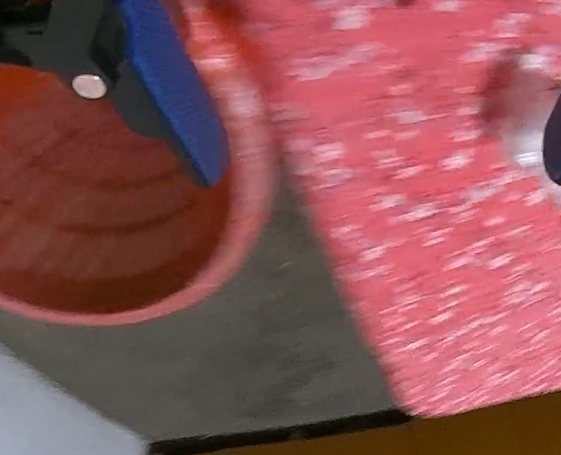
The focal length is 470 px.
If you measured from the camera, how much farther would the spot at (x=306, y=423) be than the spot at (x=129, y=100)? 159.0 cm
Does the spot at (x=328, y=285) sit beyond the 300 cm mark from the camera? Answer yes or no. no
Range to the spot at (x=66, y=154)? 39.0 cm
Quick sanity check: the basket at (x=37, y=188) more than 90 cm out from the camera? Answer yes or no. no
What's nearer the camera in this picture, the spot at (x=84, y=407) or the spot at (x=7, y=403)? the spot at (x=7, y=403)
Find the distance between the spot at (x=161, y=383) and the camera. 145.2 cm
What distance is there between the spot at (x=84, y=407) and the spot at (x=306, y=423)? 87.0 cm
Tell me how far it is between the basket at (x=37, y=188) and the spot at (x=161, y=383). 122.9 cm
